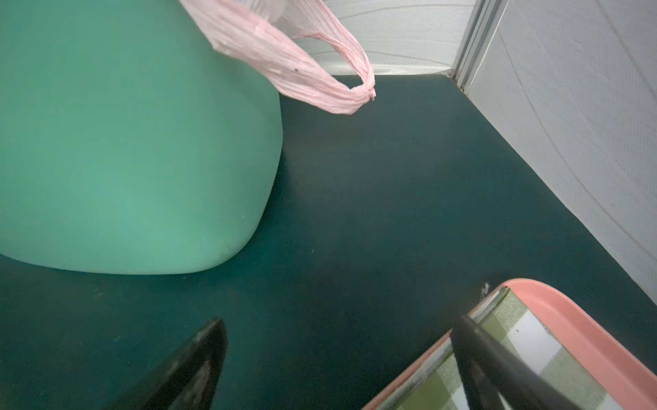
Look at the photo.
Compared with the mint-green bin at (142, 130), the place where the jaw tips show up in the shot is lower.
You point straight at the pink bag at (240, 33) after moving 0.036 meters to the left and 0.101 meters up.
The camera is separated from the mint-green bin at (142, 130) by 0.093 meters.
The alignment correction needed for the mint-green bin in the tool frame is 0.079 meters to the left and 0.070 meters up.
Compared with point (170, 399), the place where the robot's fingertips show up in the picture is higher.
